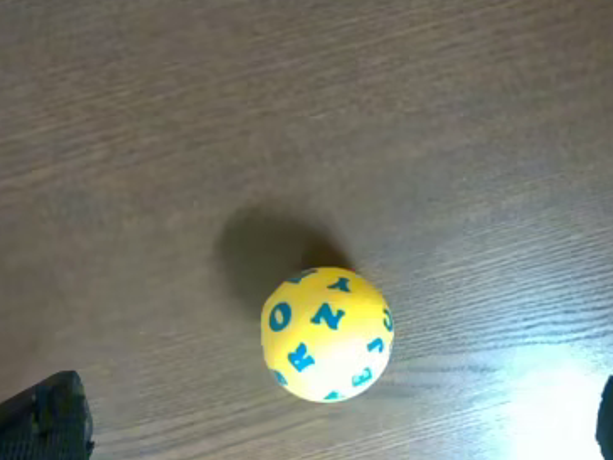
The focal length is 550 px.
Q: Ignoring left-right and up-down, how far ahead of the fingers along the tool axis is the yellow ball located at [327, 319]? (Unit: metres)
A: about 0.131 metres
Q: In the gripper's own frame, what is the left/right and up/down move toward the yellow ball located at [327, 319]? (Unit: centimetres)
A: left: 1.1 centimetres / down: 8.0 centimetres
